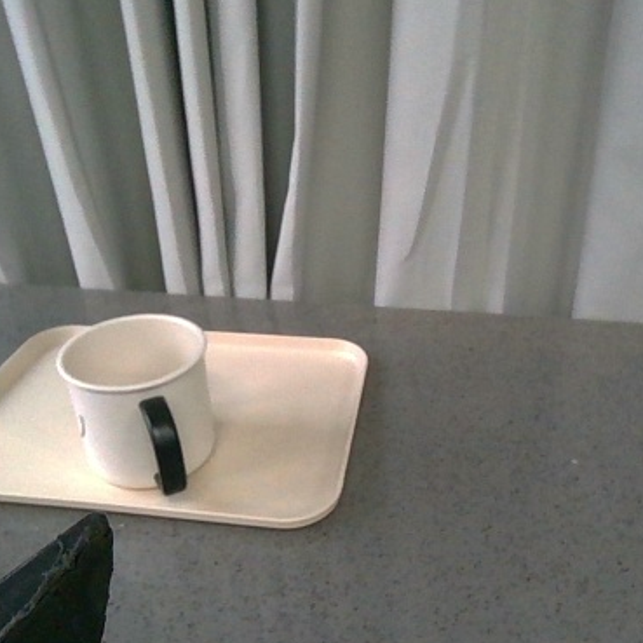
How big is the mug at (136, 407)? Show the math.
Real size ≈ 12.1 cm
Edge pixels: (127, 316), (145, 487)
Size in pixels = sqrt((145 - 127)^2 + (487 - 316)^2) = 172 px
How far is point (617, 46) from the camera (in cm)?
52.2
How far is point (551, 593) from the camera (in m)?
0.388
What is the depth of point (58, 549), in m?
0.087
